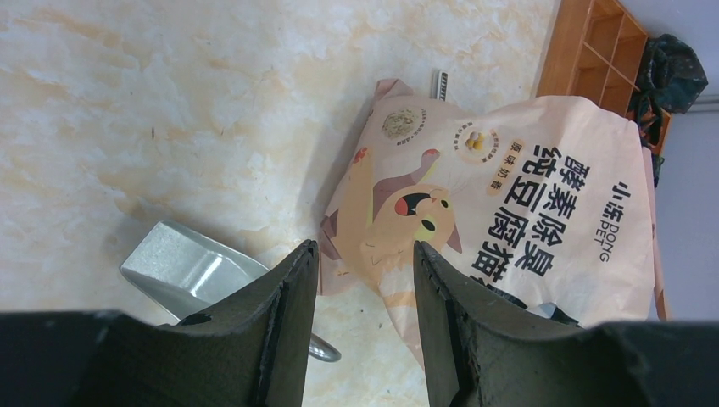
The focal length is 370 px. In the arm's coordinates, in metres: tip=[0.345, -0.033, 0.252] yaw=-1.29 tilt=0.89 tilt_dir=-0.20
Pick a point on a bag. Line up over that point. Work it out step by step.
Bag: at (510, 184)
Where the gripper would land: (243, 200)
Gap right in the picture: about 0.172 m
Gap up in the picture: about 0.020 m
Picture right, in the arm's axes = (cos(yaw), sin(yaw)) = (cos(-1.29), sin(-1.29)) = (0.277, -0.961)
Picture up, in the arm's axes = (-sin(yaw), cos(yaw)) = (0.961, 0.277)
Move = gap right * picture right + gap up * picture up = 0.172 * (0.277, -0.961) + 0.020 * (0.961, 0.277) = (0.067, -0.160) m
Target = tip + move = (0.345, -0.033) + (0.067, -0.160) = (0.412, -0.193) m
Distance to move = sqrt(0.067^2 + (-0.160)^2) = 0.173 m
Lined up before the move (within 0.02 m)? 0.173 >= 0.02, so no
